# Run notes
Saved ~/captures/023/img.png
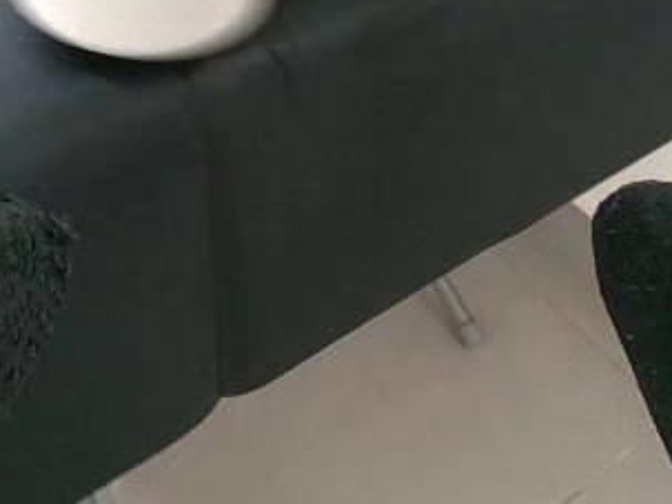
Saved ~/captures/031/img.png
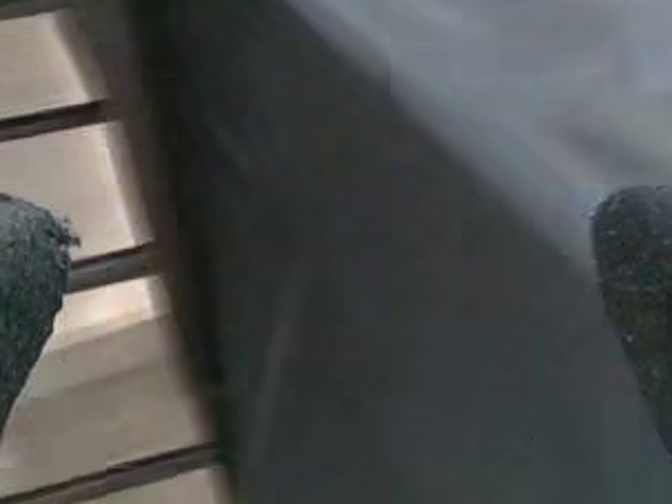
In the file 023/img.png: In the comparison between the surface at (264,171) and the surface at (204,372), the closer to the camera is the surface at (264,171).
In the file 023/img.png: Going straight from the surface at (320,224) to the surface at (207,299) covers 3.4 centimeters.
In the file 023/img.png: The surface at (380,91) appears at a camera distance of 21.5 centimeters.
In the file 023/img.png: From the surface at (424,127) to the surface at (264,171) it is 4.9 centimeters.
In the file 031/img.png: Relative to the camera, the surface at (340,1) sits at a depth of 31.6 centimeters.
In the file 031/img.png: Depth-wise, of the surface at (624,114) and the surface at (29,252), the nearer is the surface at (29,252).
